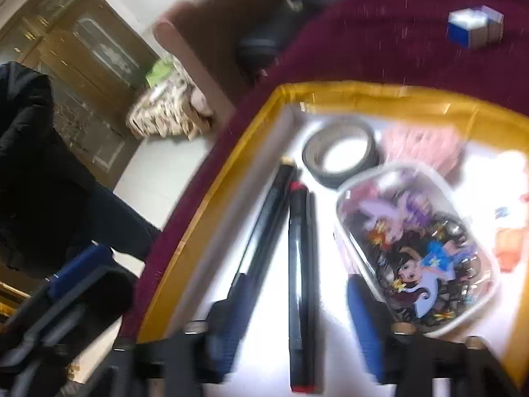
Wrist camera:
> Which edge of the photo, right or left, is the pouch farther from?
Left
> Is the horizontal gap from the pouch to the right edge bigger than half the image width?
No
